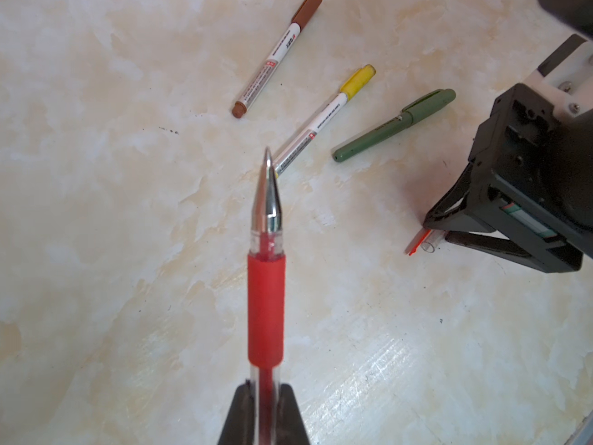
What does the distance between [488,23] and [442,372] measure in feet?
1.14

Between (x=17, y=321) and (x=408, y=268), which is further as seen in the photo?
(x=408, y=268)

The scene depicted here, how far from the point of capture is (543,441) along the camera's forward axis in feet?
0.84

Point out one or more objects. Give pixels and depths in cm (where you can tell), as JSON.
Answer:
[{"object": "clear red pen", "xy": [265, 306]}, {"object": "dark green pen", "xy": [394, 124], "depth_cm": 27.5}, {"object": "yellow-capped pen", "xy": [323, 117], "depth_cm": 25.4}, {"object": "brown-capped pen", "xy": [276, 53], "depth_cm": 25.6}]

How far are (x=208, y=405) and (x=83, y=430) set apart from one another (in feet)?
0.23

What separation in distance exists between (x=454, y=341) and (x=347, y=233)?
11.4 cm

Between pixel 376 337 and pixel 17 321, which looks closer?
pixel 17 321

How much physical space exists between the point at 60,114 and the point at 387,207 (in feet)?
0.84

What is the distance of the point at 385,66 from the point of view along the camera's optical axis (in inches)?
11.92

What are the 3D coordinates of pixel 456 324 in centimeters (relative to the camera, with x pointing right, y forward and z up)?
(12.4, 25.8, -7.5)

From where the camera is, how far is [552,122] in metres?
0.19

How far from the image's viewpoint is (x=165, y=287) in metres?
0.20

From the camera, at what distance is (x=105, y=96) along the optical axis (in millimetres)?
212

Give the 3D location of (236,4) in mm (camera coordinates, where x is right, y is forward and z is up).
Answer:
(-54, 268, 181)

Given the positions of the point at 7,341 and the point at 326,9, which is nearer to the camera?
the point at 7,341

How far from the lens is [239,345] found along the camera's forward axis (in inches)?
7.93

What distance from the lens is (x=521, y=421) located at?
0.837 ft

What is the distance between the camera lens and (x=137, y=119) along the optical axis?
0.707ft
